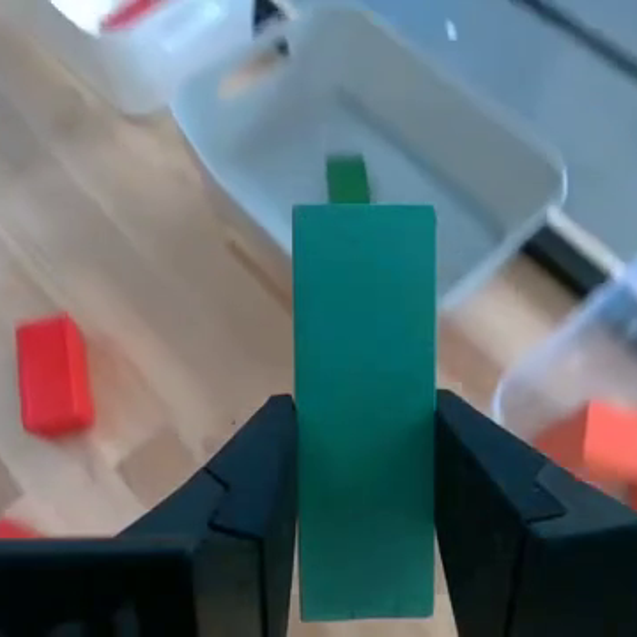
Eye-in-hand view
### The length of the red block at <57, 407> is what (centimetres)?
6.5

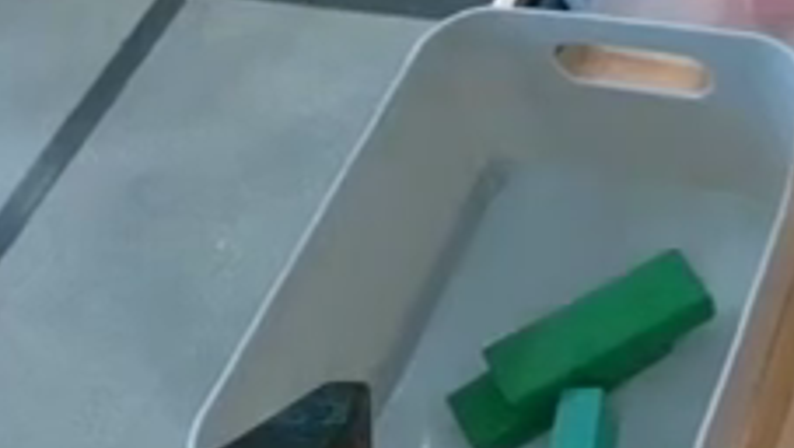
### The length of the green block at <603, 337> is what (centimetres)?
7.3

